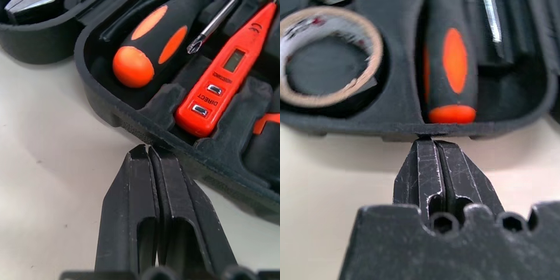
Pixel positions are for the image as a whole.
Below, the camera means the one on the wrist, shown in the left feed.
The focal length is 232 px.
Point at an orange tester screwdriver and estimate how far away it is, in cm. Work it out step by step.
Location: (225, 82)
Edges: (215, 58), (245, 76)
Apparent span = √((245 − 215)² + (76 − 58)²) = 35 px
Actual span ≈ 1.7 cm
Depth = focal length × actual span / apparent span = 232 × 1.7 / 35 = 11.3 cm
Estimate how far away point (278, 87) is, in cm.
11.0
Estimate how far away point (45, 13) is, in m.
0.121
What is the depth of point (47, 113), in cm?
11.5
